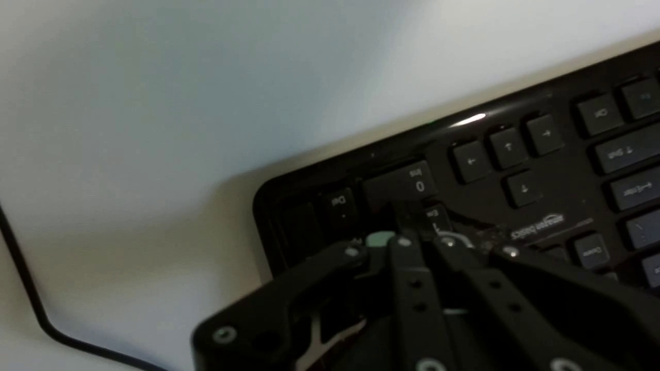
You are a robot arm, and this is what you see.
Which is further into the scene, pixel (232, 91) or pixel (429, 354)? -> The farther one is pixel (232, 91).
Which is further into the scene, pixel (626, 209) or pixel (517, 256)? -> The farther one is pixel (626, 209).
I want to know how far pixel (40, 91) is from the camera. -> 17.8 centimeters or so.
